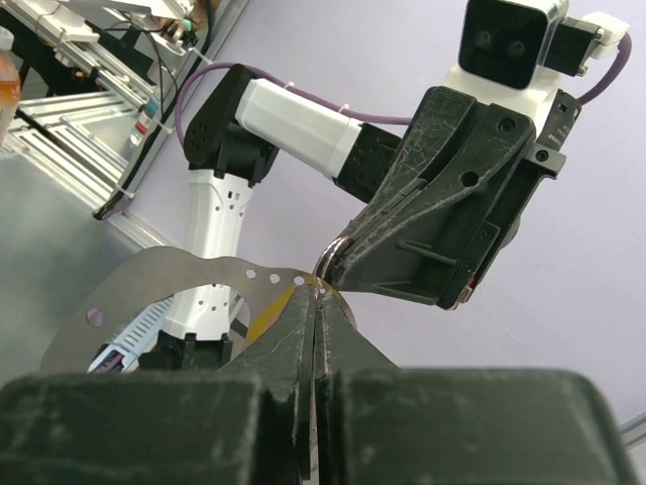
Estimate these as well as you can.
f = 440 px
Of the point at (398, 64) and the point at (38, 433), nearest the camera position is the point at (38, 433).
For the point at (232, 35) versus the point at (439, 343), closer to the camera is the point at (232, 35).
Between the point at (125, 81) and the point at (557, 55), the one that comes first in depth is the point at (557, 55).
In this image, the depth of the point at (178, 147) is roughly 29 inches.
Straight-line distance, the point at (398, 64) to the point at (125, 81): 33 inches.
